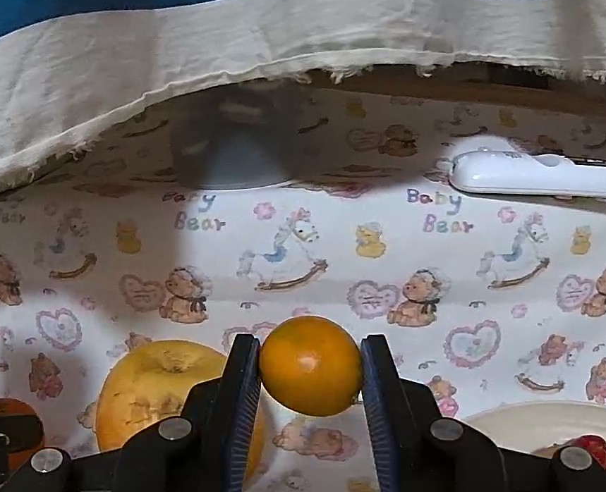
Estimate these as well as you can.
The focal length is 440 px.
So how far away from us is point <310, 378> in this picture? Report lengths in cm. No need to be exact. 11 centimeters
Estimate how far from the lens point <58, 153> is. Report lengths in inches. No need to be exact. 5 inches
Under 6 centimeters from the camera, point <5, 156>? No
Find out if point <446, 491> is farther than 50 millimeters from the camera Yes
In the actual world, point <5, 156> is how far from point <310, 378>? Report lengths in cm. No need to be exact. 12 centimeters
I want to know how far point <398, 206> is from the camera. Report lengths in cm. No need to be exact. 22 centimeters
